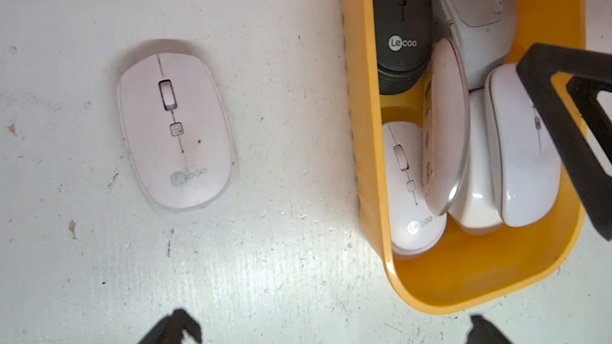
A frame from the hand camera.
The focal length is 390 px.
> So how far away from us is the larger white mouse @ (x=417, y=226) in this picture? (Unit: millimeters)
275 millimeters.
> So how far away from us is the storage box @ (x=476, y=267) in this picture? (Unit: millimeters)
287 millimeters.
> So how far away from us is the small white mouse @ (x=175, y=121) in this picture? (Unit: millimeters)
225 millimeters.
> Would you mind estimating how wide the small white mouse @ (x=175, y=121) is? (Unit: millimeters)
56 millimeters.
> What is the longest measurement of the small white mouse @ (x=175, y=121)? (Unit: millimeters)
88 millimeters.
